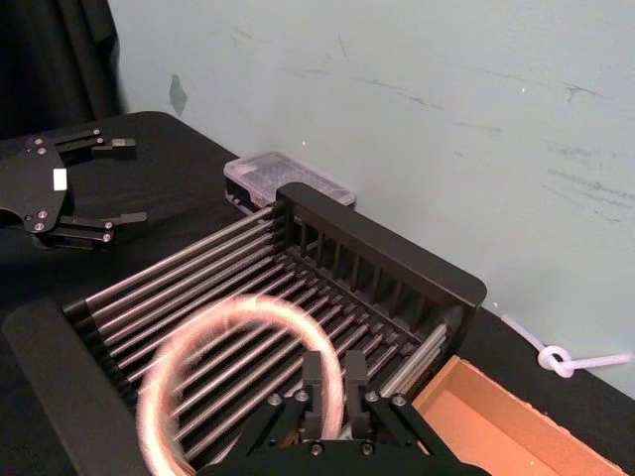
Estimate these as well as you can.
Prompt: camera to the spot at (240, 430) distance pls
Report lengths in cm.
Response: That's 28.4 cm.

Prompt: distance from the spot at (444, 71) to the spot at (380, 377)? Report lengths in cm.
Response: Best guess: 26.6 cm.

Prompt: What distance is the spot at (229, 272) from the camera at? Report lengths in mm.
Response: Approximately 384 mm.

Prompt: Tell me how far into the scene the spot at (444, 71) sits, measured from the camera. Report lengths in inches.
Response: 13.2 in, roughly.

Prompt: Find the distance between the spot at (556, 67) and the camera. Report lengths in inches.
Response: That's 10.7 in.

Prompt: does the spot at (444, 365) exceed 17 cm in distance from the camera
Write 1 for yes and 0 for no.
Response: 1

